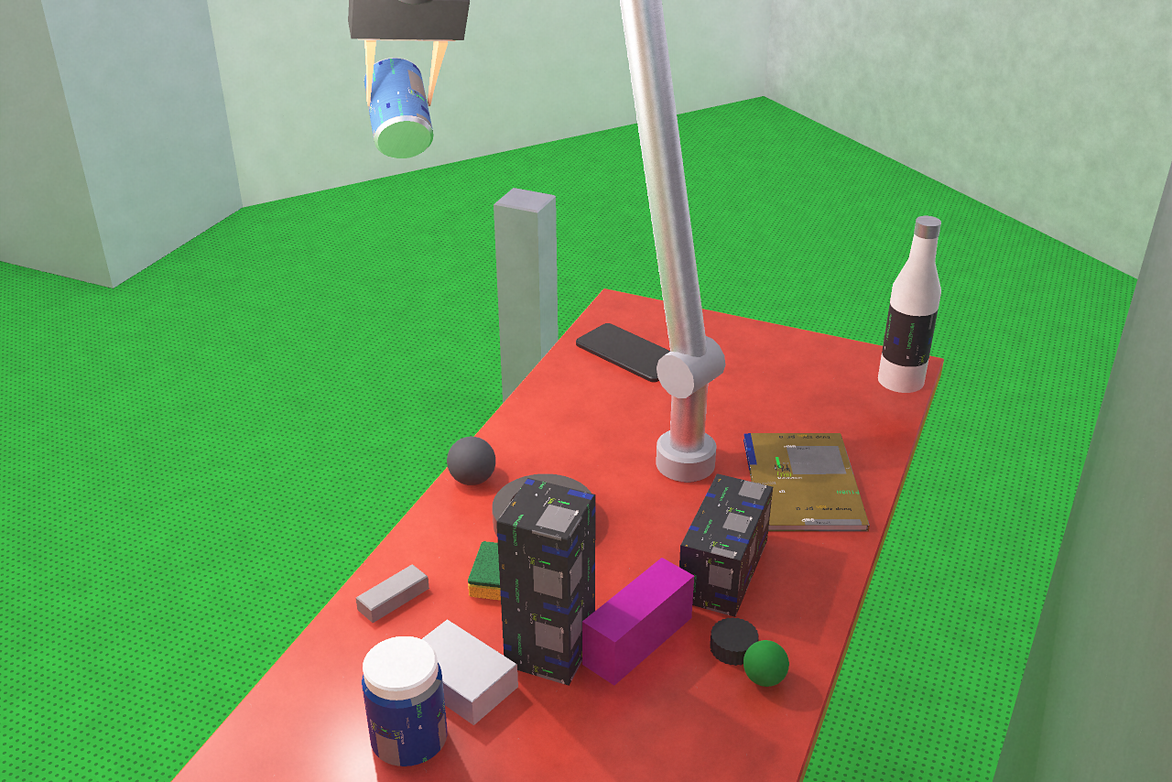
| farther from lens, the bottle at pixel (912, 313) or the box at pixel (471, 672) | bottle |
| measured depth of the phone at pixel (623, 350) (cm) | 162 |
| camera-nearest of the spot at (752, 185) and the spot at (1003, 622) | spot at (1003, 622) |
| viewer distance to the spot at (212, 510) (cm) | 271 |
| distance camera to the spot at (212, 200) (cm) | 391 |
| the phone at pixel (623, 350) → the bottle at pixel (912, 313) length (cm) | 38 |
